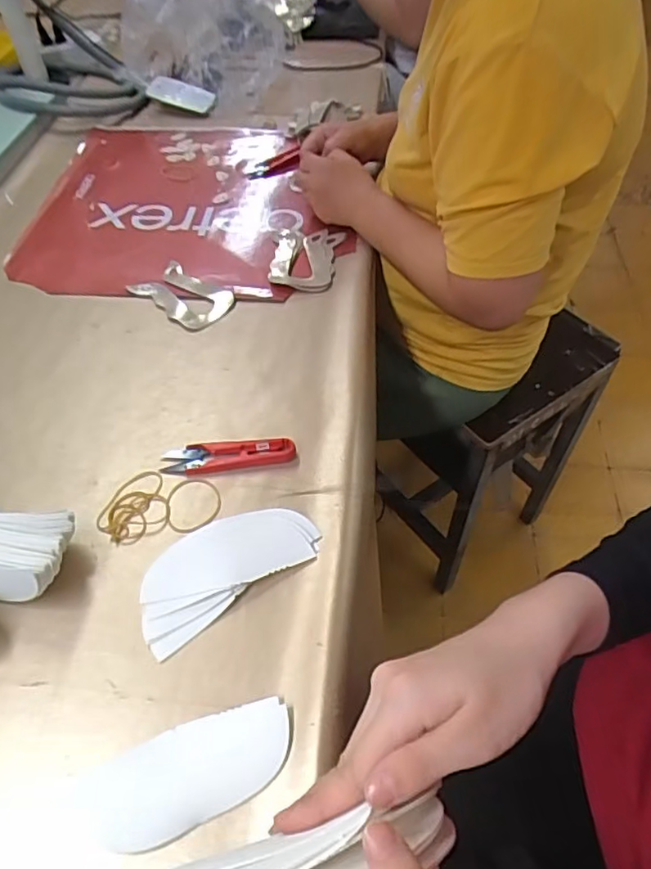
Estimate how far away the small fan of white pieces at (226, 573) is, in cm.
46.5
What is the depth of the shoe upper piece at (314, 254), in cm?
71.9
